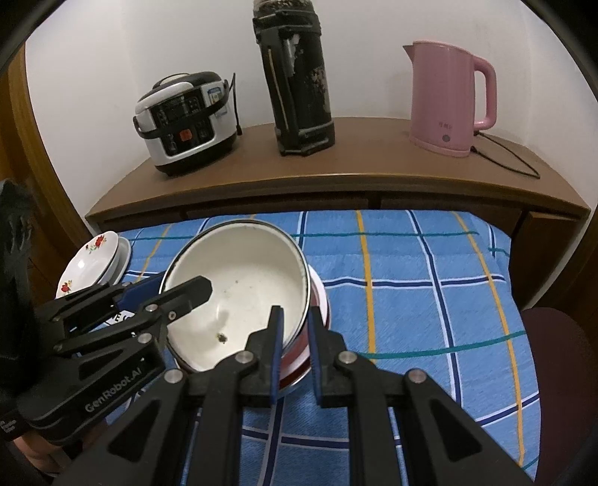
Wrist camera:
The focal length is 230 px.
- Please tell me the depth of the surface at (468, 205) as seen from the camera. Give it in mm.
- 298 mm.
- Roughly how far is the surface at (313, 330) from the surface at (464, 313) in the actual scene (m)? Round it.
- 0.19 m.
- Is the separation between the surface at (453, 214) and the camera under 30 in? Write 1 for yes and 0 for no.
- 1
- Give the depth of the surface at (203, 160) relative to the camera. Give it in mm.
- 416 mm.
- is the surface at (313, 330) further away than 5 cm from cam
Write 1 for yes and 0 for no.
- 1
